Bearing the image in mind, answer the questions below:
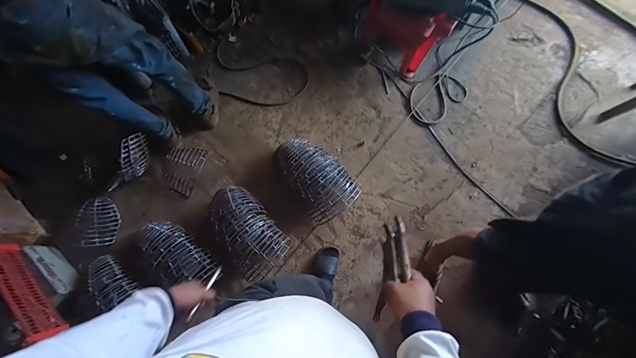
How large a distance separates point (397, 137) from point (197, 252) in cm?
109.5

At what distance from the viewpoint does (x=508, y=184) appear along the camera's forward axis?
1.367m

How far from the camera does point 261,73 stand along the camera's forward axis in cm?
162.5

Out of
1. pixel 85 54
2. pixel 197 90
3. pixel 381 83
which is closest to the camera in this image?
pixel 85 54

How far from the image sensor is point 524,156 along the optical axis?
141.3 cm

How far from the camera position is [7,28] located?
672 millimetres

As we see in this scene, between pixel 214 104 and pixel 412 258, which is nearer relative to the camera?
pixel 412 258

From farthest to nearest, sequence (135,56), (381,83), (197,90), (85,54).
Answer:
(381,83), (197,90), (135,56), (85,54)

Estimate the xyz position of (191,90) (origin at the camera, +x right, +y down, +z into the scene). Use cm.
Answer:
(-56.9, -39.9, 127.1)

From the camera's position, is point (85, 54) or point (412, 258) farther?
point (412, 258)

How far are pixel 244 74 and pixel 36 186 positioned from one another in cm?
115.3

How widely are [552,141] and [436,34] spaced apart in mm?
795

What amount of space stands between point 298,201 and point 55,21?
1176 mm

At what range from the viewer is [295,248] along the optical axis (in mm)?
1309

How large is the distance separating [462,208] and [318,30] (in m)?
1.222

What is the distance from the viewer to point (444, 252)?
115.0 cm

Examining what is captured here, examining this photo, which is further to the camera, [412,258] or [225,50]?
[225,50]

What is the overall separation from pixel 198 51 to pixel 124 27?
72.2 centimetres

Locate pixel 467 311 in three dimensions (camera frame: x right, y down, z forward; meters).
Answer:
(0.638, 0.566, 1.206)

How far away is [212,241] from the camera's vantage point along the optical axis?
1.221m

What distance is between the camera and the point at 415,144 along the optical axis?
1.456m

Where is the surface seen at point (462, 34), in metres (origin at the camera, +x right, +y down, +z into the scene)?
(0.829, -0.827, 1.621)

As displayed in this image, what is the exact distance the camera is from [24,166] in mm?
1300
